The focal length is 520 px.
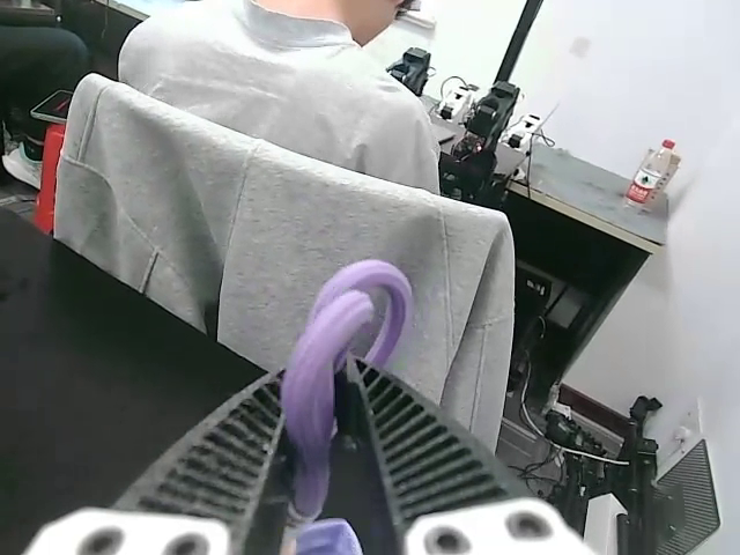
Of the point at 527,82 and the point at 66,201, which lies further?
the point at 527,82

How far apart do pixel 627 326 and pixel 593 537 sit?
77.6 cm

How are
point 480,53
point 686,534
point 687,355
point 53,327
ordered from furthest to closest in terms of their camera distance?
point 480,53 → point 687,355 → point 686,534 → point 53,327

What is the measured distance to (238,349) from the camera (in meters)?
0.618

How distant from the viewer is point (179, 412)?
520 mm

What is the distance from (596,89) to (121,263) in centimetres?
175.3

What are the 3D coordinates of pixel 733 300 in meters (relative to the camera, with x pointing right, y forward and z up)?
(1.027, 1.450, -0.079)

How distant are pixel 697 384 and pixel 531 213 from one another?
27.44 inches

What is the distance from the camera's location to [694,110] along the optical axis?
1706 millimetres

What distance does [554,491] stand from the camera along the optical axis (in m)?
1.427

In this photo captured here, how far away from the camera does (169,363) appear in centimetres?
56.9

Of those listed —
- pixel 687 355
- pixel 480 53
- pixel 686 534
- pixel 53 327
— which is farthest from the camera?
pixel 480 53

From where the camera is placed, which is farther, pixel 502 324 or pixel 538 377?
pixel 538 377

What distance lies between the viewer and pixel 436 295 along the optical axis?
56.5 centimetres

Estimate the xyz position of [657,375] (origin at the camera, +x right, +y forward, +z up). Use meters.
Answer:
(0.956, 1.704, -0.336)

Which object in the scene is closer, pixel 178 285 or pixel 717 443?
pixel 178 285

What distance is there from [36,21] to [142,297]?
1.730 metres

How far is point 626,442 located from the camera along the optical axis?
157.1cm

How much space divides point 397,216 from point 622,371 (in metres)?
1.603

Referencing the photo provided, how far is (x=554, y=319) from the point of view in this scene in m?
1.921

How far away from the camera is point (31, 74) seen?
1.860 metres

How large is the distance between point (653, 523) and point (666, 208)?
1020 millimetres

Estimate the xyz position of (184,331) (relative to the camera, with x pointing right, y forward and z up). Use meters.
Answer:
(-0.209, 0.617, -0.070)
